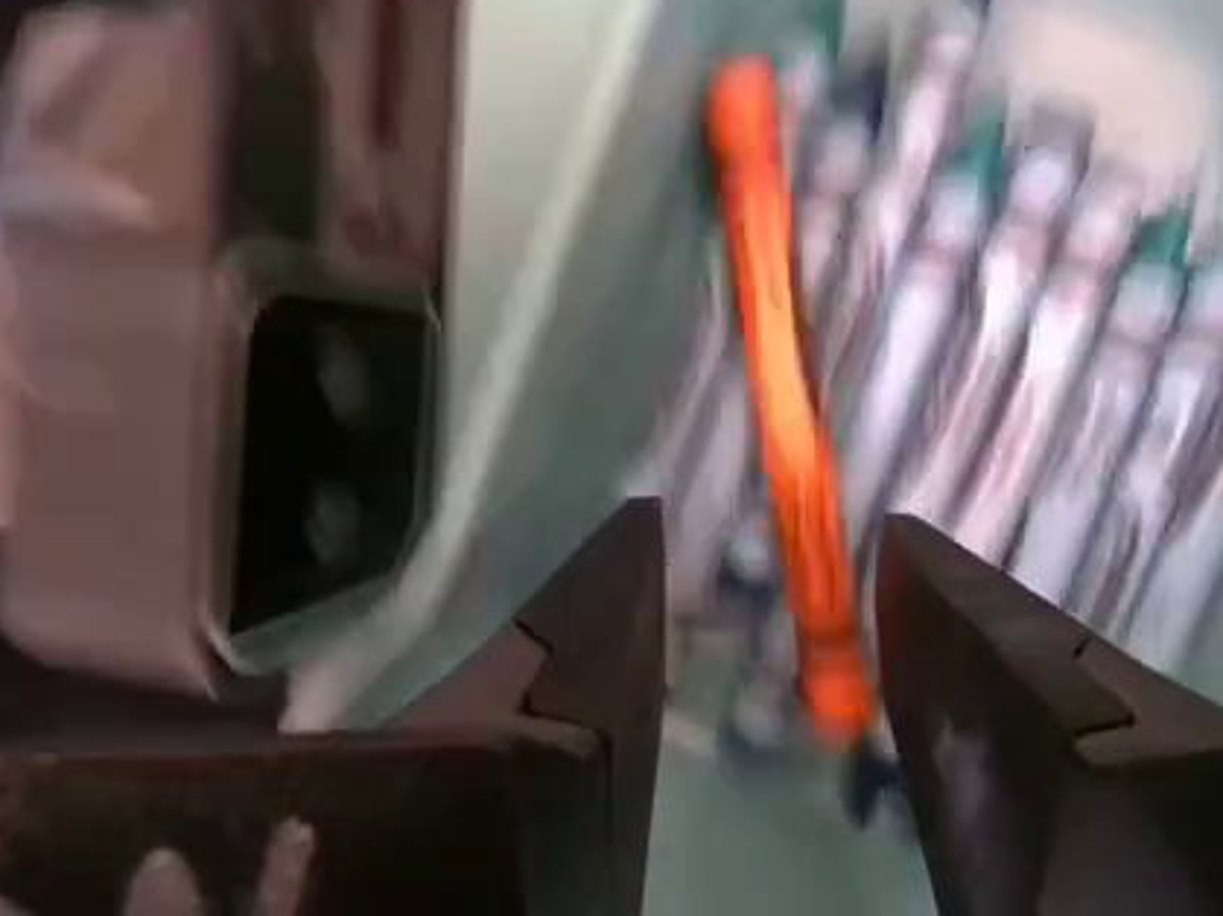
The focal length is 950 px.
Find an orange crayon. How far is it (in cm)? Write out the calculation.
Pixel: (783, 514)
Endpoints: (733, 60), (847, 754)
Apparent size = sqrt((847 - 733)^2 + (754 - 60)^2) = 703 px
True size: about 9.0 cm
Depth = focal length * true size / apparent size = 950 * 9.0 / 703 = 12.2 cm
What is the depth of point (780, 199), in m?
0.12
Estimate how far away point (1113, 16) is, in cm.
12.0
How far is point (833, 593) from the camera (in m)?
0.12
